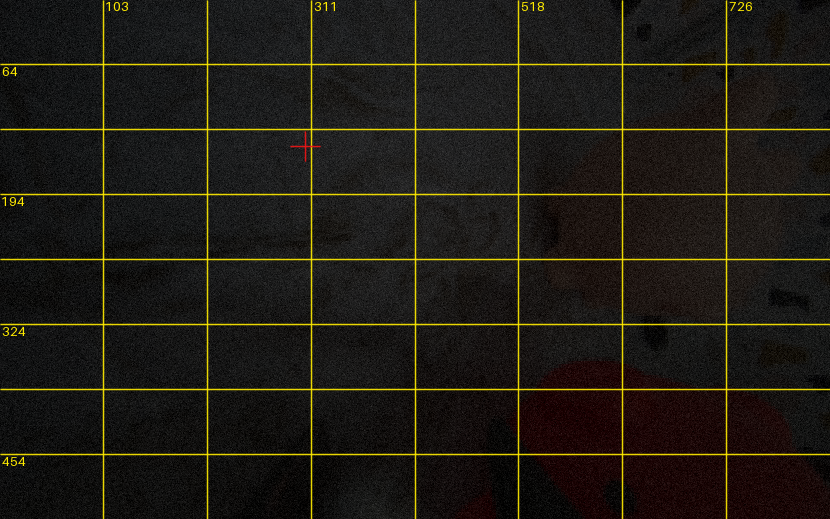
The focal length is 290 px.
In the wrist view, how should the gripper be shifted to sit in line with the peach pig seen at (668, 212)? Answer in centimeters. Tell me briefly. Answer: About 12.7 centimeters to the right and 4.7 centimeters up.
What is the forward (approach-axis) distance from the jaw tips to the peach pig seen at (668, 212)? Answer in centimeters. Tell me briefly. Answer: About 7.7 centimeters, forward only.
